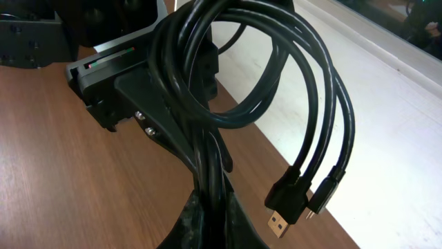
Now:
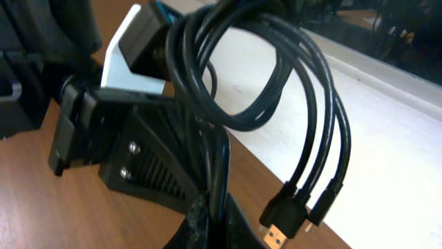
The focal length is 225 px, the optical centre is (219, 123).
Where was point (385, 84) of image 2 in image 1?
[427, 77]
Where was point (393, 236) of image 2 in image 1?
[395, 229]
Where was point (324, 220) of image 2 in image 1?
[325, 206]
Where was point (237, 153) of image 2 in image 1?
[247, 130]
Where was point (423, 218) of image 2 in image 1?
[432, 217]
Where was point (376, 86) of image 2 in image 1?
[416, 78]
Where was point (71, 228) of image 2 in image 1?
[77, 184]
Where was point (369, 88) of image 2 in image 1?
[408, 80]
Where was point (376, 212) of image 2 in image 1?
[382, 205]
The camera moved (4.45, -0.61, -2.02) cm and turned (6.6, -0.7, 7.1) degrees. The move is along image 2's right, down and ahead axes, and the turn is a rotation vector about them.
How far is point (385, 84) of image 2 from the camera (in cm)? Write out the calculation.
In image 1: (427, 77)
Lens distortion: small
With the camera's turn undone = (427, 77) rotated by (-6.6, 0.7, -7.1) degrees = (422, 78)
Parallax in x = 422 - 385 = 37 px
Pixels from centre = 422 - 219 = 203 px
Depth = (focal length * move right - pixels from centre * move ahead) / parallax = (225 * 4.45 - 203 * (-2.02)) / 37 = (1001.25 - (-410.06)) / 37 = 1411.31 / 37 = 38.1 cm
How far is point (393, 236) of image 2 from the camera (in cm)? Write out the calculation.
In image 1: (395, 229)
Lens distortion: small
With the camera's turn undone = (395, 229) rotated by (-6.6, 0.7, -7.1) degrees = (424, 239)
Parallax in x = 424 - 393 = 31 px
Pixels from centre = 424 - 219 = 205 px
Depth = (focal length * move right - pixels from centre * move ahead) / parallax = (225 * 4.45 - 205 * (-2.02)) / 31 = (1001.25 - (-414.1)) / 31 = 1415.35 / 31 = 45.7 cm
